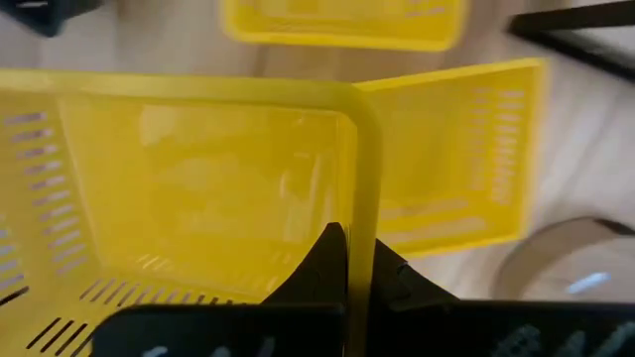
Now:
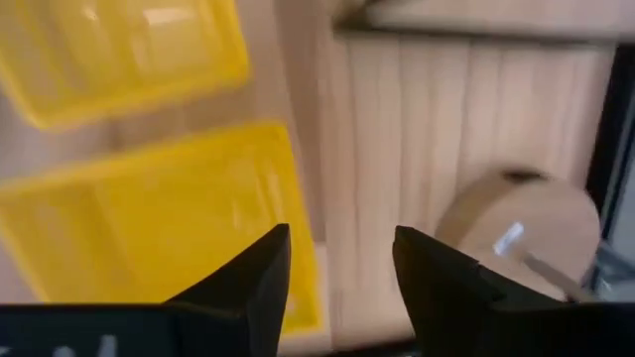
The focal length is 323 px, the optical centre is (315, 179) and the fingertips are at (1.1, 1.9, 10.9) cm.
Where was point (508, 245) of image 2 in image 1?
[586, 289]
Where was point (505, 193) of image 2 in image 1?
[605, 240]
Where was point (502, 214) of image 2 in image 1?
[594, 259]
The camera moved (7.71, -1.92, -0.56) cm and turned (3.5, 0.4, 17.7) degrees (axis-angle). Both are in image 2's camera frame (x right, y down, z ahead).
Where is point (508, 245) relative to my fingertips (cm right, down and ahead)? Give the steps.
Same point in image 1: (586, 289)
Lens distortion: small
Without the rotation = (586, 289) rotated by (-3.5, -0.4, -17.7) degrees = (610, 221)
Parallax in x = 610 − 508 = 102 px
Pixels from centre = 610 − 315 = 295 px
Depth = (focal length × move right − pixels from centre × move ahead) ÷ parallax = (323 × 7.71 − 295 × (-0.56)) ÷ 102 = (2490.33 − (-165.2)) ÷ 102 = 2655.53 ÷ 102 = 26.0 cm
Right of the camera ≈ 15.7 cm
Down from the camera ≈ 5.4 cm
Offset = (right, down, depth) − fingertips = (15.7, 5.4, 26.0) − (1.1, 1.9, 10.9) = (14.6, 3.5, 15.1) cm
Would closing now pinch that exact spot? no
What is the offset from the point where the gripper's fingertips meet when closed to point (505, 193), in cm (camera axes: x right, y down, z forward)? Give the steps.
Same point in image 1: (605, 240)
Lens distortion: small
Without the rotation = (605, 240) rotated by (-3.5, -0.4, -17.7) degrees = (610, 169)
Parallax in x = 610 − 505 = 105 px
Pixels from centre = 610 − 315 = 295 px
Depth = (focal length × move right − pixels from centre × move ahead) ÷ parallax = (323 × 7.71 − 295 × (-0.56)) ÷ 105 = (2490.33 − (-165.2)) ÷ 105 = 2655.53 ÷ 105 = 25.3 cm
Right of the camera ≈ 15.0 cm
Down from the camera ≈ 1.2 cm
Offset = (right, down, depth) − fingertips = (15.0, 1.2, 25.3) − (1.1, 1.9, 10.9) = (13.9, -0.7, 14.4) cm
Would closing now pinch that exact spot? no
